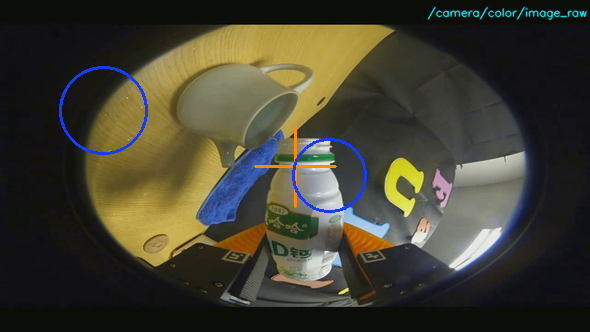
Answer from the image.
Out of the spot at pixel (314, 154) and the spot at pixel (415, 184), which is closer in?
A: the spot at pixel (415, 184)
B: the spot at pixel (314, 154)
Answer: B
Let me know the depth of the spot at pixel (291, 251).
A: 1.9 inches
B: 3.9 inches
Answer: B
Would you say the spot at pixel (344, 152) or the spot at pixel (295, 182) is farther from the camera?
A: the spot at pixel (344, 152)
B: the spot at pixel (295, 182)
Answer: A
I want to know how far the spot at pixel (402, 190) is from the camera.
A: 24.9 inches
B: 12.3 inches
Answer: A
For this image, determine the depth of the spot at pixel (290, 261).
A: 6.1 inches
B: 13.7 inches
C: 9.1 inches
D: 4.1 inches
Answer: D
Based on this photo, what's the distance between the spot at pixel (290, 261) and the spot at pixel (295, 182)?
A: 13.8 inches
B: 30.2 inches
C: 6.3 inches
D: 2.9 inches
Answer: D
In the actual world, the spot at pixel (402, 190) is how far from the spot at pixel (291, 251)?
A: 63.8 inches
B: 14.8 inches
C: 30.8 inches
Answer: C
